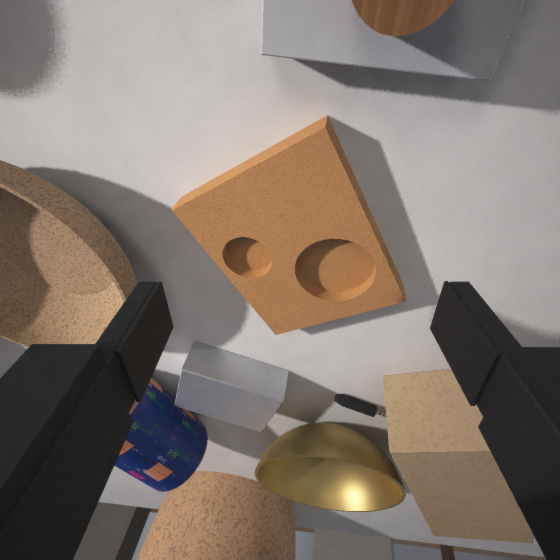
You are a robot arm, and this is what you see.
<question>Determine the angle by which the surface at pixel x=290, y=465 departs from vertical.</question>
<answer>Approx. 39 deg.</answer>
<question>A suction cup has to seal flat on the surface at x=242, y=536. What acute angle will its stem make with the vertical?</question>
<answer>Approx. 85 deg.</answer>
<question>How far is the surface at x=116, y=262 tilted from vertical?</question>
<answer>Approx. 8 deg.</answer>
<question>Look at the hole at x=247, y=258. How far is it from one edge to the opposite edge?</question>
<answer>Approx. 2.9 centimeters.</answer>
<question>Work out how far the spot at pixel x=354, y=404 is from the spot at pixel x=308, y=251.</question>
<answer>Approx. 16.5 centimeters.</answer>
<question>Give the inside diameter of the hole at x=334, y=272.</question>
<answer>Approx. 4.5 centimeters.</answer>
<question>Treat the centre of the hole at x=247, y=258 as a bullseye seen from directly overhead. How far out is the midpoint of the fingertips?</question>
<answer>Approx. 4.4 centimeters.</answer>
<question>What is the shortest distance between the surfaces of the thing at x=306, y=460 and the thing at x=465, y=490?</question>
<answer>Approx. 0.9 centimeters.</answer>
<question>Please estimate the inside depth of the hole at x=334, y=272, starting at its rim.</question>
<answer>Approx. 0.8 centimeters.</answer>
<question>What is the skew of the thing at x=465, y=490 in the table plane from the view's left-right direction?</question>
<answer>Approx. 65 deg.</answer>
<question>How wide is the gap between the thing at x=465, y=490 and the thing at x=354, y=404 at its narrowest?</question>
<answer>Approx. 0.8 centimeters.</answer>
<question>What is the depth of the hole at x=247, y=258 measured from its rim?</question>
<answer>Approx. 0.8 centimeters.</answer>
